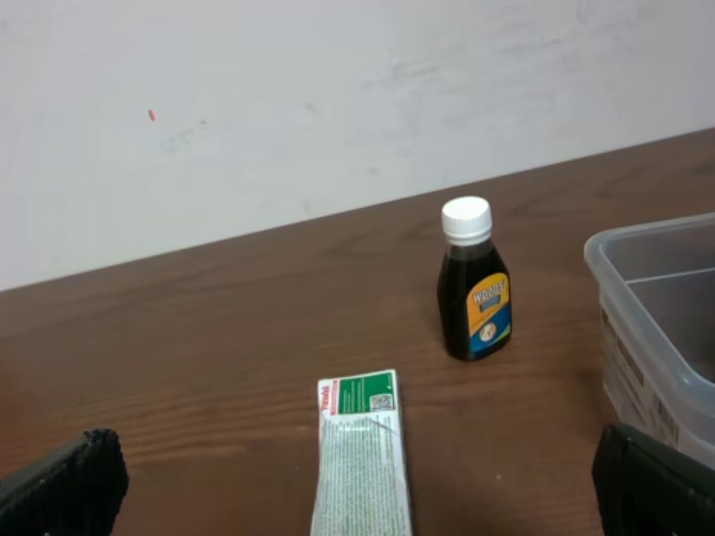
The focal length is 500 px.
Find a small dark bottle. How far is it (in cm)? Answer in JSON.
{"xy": [474, 277], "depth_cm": 31.5}
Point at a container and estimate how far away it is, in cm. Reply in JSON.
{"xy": [685, 384], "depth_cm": 17.6}
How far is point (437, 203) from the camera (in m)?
0.581
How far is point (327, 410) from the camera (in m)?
0.297
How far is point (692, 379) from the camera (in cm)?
17.6
